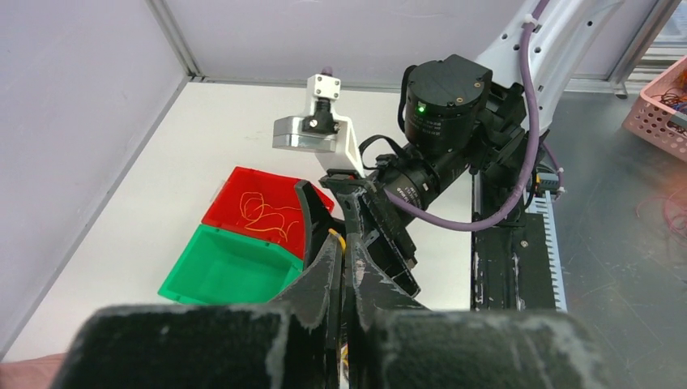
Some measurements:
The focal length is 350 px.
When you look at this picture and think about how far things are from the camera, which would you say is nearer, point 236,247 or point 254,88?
Point 236,247

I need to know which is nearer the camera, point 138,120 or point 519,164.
Point 519,164

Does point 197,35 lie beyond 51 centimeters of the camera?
Yes

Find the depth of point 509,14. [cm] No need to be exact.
69 centimeters

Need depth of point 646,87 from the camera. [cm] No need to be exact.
62 centimeters

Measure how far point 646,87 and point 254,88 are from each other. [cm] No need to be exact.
80 centimeters

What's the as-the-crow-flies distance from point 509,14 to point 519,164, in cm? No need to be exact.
37 centimeters

